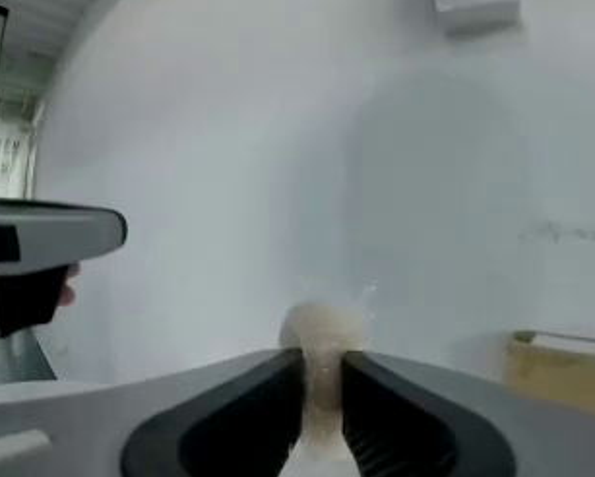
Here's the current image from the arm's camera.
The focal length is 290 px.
estimated depth of the point at 530,10 (m): 0.196
straight-line distance the point at 344,16 to the point at 235,119 (m): 0.232
camera depth of the point at 344,16 (m): 0.329
distance camera to the point at 235,119 (m): 0.457
straight-line distance the point at 493,43 to the point at 438,119 (m): 0.104
the point at 512,222 distance from viewpoint (m): 0.237
